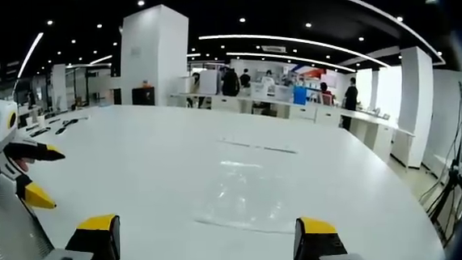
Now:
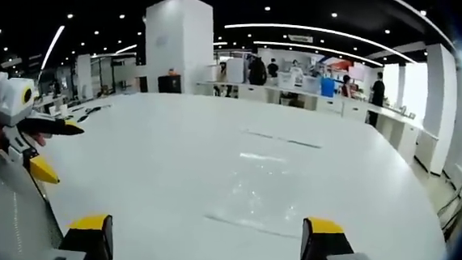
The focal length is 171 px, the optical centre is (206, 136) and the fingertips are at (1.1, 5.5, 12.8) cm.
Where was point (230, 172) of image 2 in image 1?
[212, 180]
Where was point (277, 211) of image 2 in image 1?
[263, 212]
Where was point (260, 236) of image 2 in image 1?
[249, 235]
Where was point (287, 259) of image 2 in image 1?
[277, 255]
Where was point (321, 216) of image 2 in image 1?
[314, 217]
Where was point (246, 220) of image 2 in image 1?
[233, 222]
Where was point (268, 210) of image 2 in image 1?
[253, 211]
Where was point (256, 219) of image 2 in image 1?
[243, 221]
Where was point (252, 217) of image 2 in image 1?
[239, 219]
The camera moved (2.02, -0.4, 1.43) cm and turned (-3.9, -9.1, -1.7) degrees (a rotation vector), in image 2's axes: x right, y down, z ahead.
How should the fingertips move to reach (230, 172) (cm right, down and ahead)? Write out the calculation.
Same point in image 1: (212, 180)
Lens distortion: small
Without the rotation = (212, 180) rotated by (3.9, 9.1, 1.7) degrees = (238, 169)
Disparity in x = 238 − 230 = 8 px, too small to triangulate
Estimated depth ≈ 35.8 cm
Right of the camera ≈ 5.1 cm
Down from the camera ≈ 7.7 cm
From the fingertips = (right, down, depth) − fingertips = (5.1, 7.7, 35.8) − (1.1, 5.5, 12.8) = (4.0, 2.2, 23.0) cm
Between the fingers? no
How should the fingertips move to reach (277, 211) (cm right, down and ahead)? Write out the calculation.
Same point in image 1: (263, 212)
Lens distortion: too large to triangulate
Estimated depth ≈ 24.4 cm
Right of the camera ≈ 11.8 cm
Down from the camera ≈ 12.3 cm
From the fingertips = (right, down, depth) − fingertips = (11.8, 12.3, 24.4) − (1.1, 5.5, 12.8) = (10.7, 6.8, 11.6) cm
Between the fingers? no
